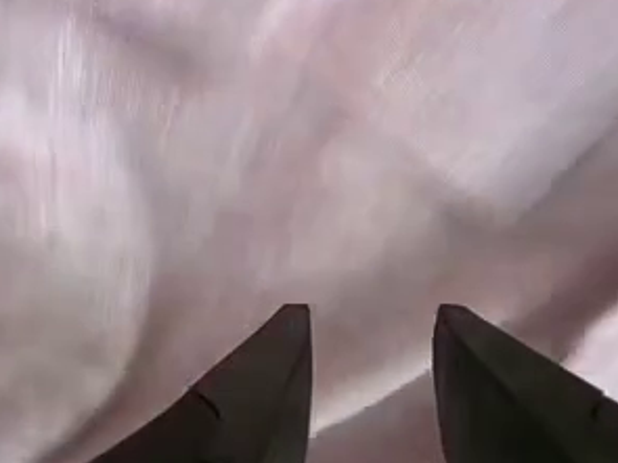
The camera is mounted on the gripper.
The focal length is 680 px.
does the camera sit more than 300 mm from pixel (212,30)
no

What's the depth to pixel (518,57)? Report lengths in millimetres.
159 mm

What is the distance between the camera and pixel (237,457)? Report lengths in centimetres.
6.0 cm

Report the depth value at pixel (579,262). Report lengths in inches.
6.6 in

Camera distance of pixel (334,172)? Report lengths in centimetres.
16.5 cm

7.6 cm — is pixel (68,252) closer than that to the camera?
no

